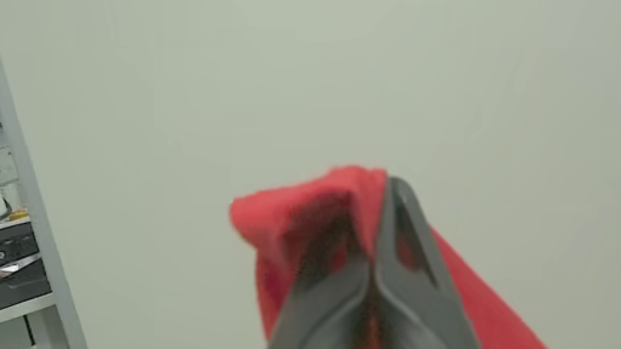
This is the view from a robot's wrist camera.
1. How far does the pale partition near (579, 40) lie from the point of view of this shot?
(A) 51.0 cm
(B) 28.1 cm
(A)
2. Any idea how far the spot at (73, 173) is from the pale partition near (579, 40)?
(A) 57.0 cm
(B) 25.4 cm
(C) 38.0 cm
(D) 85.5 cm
(A)
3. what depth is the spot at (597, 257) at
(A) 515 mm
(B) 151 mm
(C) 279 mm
(A)
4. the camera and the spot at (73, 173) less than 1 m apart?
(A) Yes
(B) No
(A)
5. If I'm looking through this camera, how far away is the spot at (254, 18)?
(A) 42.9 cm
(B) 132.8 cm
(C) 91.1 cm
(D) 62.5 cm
(D)
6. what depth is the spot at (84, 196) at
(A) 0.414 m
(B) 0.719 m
(B)
